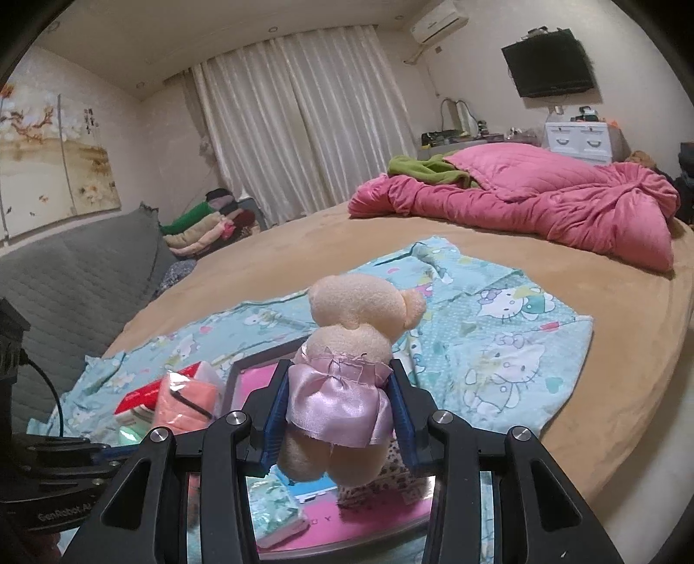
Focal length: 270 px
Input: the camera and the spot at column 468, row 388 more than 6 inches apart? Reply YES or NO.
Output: YES
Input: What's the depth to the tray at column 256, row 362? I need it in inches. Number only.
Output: 15.7
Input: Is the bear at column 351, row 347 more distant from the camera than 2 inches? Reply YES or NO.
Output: YES
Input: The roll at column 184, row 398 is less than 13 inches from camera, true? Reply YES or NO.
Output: YES
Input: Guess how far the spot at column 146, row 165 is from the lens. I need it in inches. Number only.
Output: 77.7
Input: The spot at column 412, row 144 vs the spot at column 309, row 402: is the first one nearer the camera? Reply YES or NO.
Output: NO
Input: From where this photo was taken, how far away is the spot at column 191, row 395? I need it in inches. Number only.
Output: 6.4
